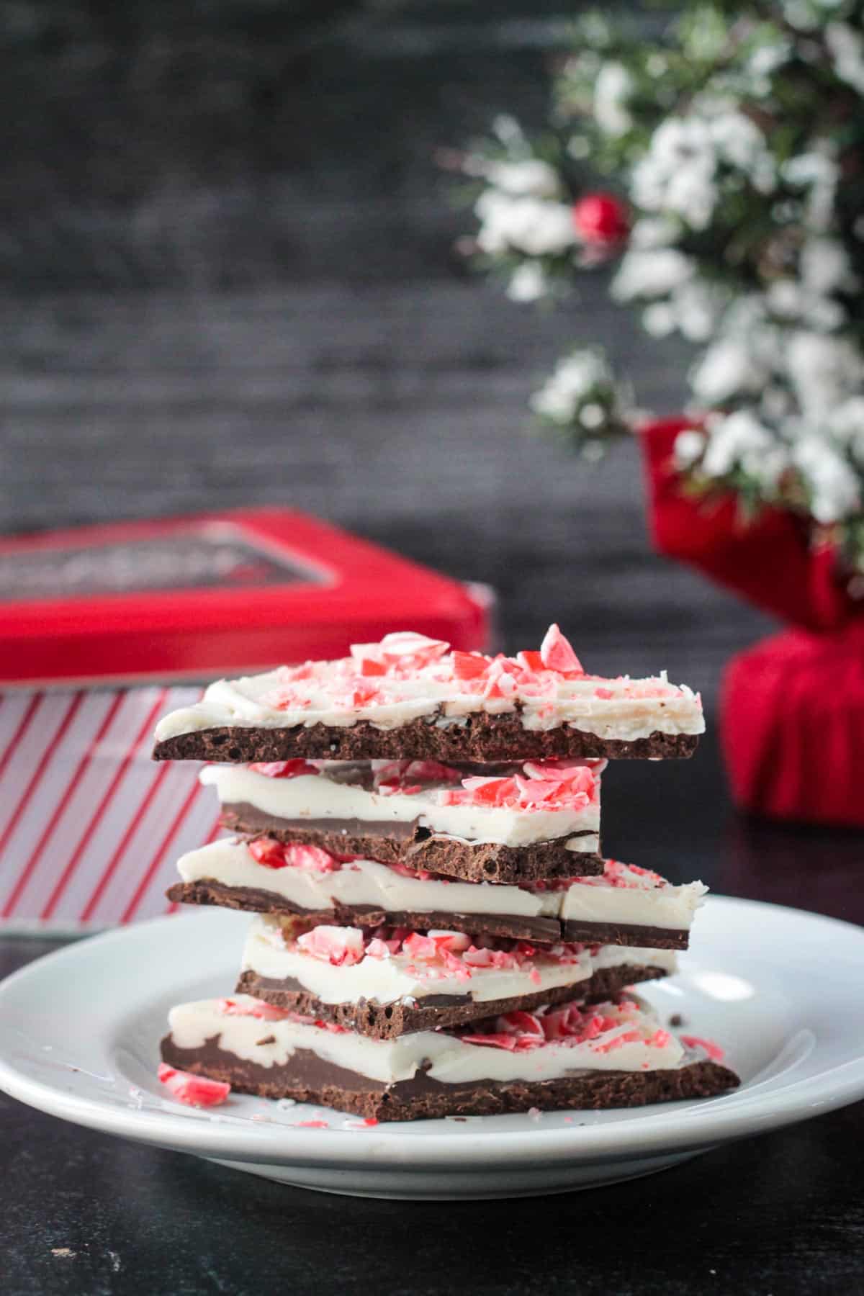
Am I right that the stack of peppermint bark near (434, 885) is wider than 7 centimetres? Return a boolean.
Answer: true
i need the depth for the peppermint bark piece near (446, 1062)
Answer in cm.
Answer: 48.9 centimetres
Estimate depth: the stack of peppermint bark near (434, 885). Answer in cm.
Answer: 49.6 centimetres
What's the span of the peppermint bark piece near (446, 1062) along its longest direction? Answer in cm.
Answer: 11.0 centimetres
